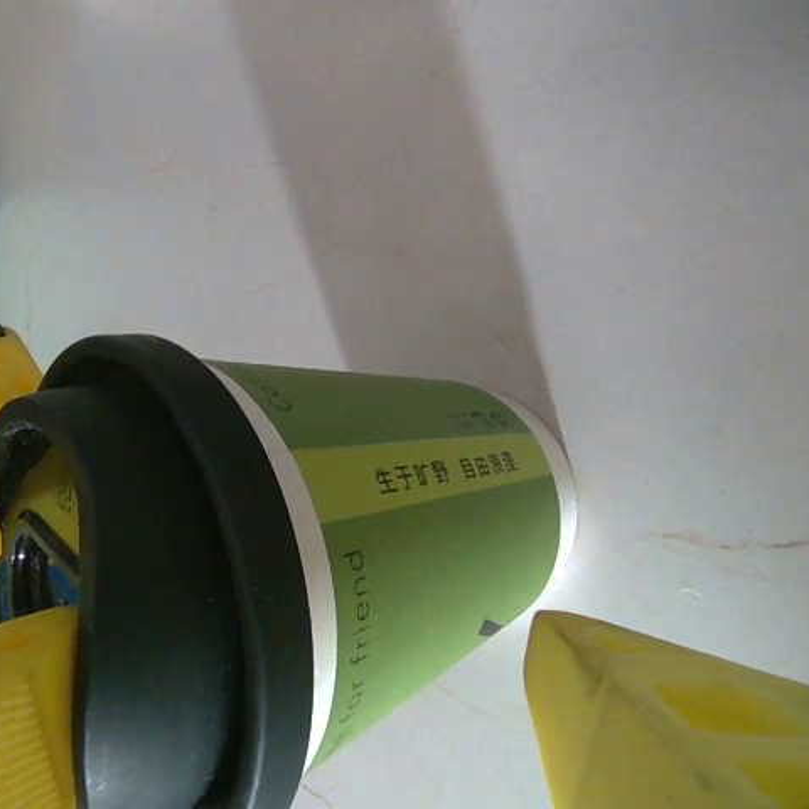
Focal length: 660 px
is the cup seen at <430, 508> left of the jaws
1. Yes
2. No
2
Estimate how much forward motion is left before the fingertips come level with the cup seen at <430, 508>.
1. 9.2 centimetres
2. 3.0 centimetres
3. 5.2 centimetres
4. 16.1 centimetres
2
